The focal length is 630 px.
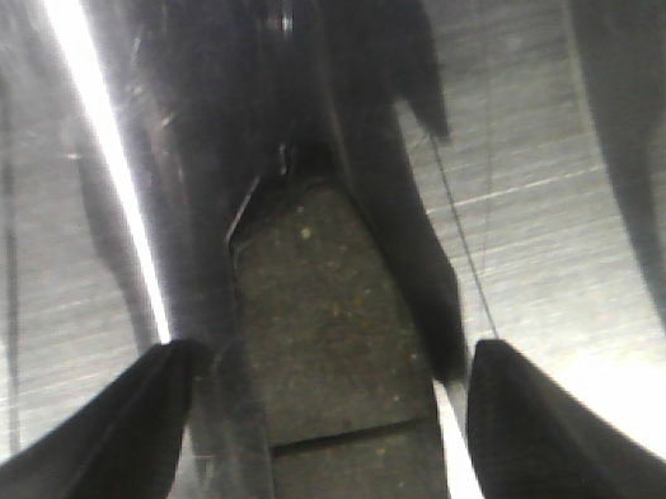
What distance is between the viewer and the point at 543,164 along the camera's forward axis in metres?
0.13

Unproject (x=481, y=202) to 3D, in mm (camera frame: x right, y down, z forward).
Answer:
(32, -10, 135)

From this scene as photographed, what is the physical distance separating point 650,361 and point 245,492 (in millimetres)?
97

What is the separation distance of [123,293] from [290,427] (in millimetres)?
46

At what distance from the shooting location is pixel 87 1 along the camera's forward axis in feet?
0.37

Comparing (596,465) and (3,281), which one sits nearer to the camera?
(596,465)

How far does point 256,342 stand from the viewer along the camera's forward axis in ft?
0.39

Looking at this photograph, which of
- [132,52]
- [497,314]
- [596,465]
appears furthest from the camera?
[497,314]

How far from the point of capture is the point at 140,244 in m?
0.13

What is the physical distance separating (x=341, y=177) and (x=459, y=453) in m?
0.07

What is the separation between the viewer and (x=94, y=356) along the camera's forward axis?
0.14 metres

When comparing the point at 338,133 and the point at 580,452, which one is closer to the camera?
the point at 580,452

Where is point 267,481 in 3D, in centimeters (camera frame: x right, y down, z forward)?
(-1.4, 5.0, 13.8)

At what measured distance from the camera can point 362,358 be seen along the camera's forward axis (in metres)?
0.12

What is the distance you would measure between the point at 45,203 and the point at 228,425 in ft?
0.20

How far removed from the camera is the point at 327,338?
117 millimetres

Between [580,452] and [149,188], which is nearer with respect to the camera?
[580,452]

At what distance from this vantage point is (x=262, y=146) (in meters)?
0.13

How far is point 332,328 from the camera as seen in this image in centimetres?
11.7

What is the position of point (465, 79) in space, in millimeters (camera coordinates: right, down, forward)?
(27, -34, 126)

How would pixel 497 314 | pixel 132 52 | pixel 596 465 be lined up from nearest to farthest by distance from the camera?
pixel 596 465
pixel 132 52
pixel 497 314

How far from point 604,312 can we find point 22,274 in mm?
127

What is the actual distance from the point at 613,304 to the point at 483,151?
0.05 meters
